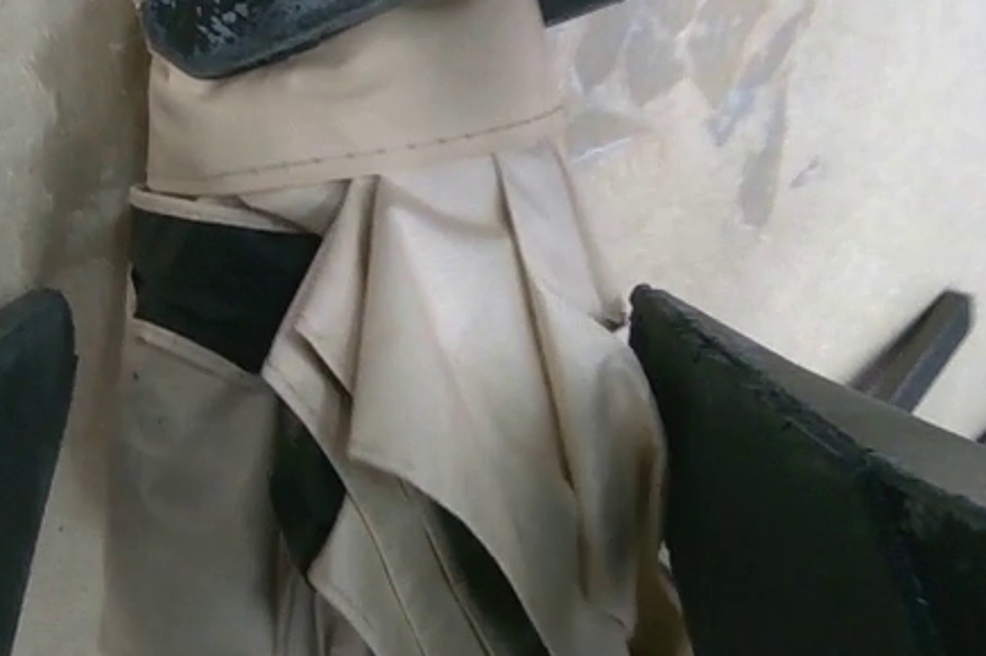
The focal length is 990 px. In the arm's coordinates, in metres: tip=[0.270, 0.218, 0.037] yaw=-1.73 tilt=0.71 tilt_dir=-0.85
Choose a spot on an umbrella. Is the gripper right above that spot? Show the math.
Umbrella: at (385, 464)
Where the gripper would land: (348, 364)
Offset right in the image ≈ -0.016 m, ignoring height (the point only appears right of the landing spot because of the viewpoint)
Offset up in the image ≈ 0.010 m, ignoring height (the point only appears below the landing spot because of the viewpoint)
Image right, in the arm's axes = (cos(yaw), sin(yaw)) = (cos(-1.73), sin(-1.73)) = (-0.159, -0.987)
Image up, in the arm's axes = (-sin(yaw), cos(yaw)) = (0.987, -0.159)
Move = offset right * image right + offset up * image up = -0.016 * (-0.159, -0.987) + 0.010 * (0.987, -0.159) = (0.012, 0.014) m
New position = tip + move = (0.270, 0.218) + (0.012, 0.014) = (0.282, 0.232) m
Distance to move = sqrt(0.012^2 + 0.014^2) = 0.018 m
Lined up (within 0.02 m)? 0.018 < 0.02, so yes
